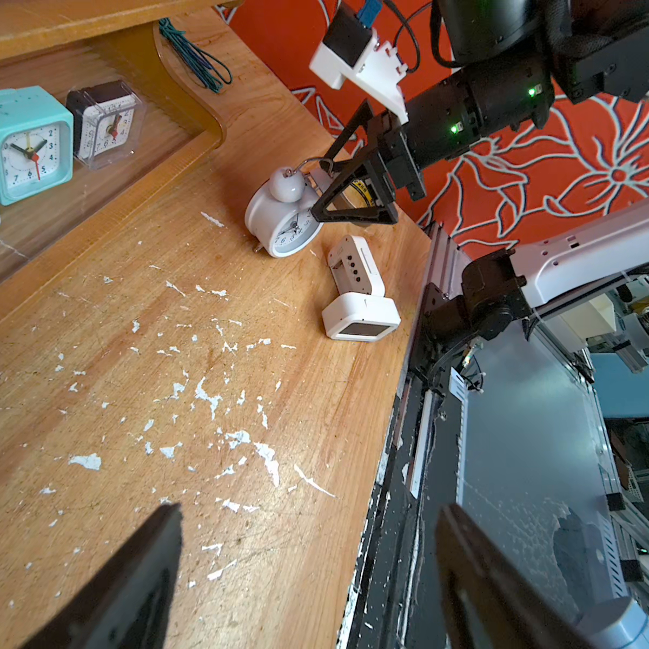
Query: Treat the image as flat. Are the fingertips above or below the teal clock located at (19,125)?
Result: below
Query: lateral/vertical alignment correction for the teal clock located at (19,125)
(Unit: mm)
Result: 186 left, 84 up
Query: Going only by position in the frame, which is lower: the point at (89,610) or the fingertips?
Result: the point at (89,610)
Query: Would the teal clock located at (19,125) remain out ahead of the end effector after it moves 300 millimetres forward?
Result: no
